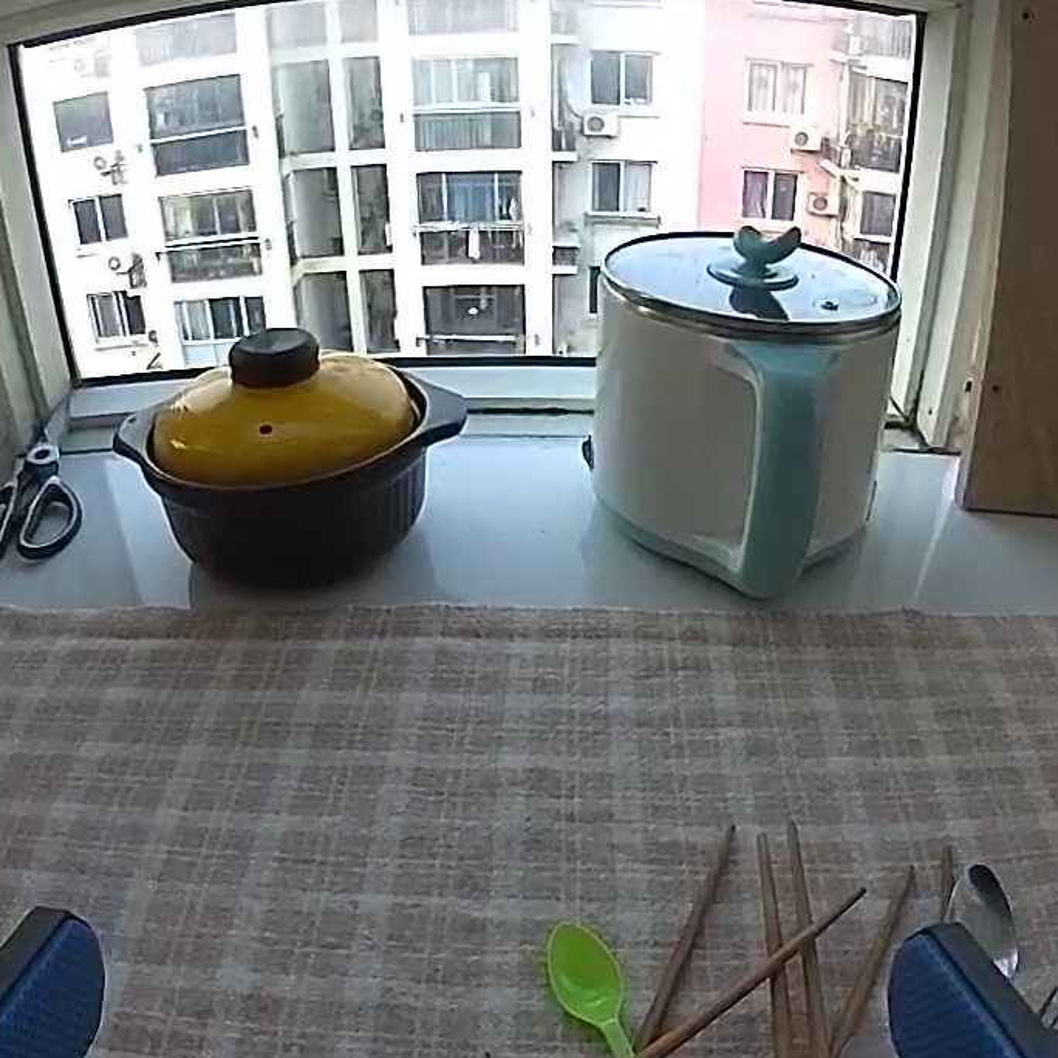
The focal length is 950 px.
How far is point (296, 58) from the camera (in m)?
0.55
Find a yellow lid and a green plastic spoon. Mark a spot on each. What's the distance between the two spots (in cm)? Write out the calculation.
Yellow lid: at (290, 413), depth ≈ 47.3 cm
Green plastic spoon: at (580, 972), depth ≈ 32.4 cm
Gap in the image plane ≈ 27.2 cm
Depth gap = 47.3 - 32.4 = 14.9 cm
Distance = sqrt(gap in the image plane^2 + depth gap^2) = sqrt(27.2^2 + 14.9^2) = 31.0 cm
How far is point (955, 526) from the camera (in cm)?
55.8
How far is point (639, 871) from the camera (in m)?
0.36
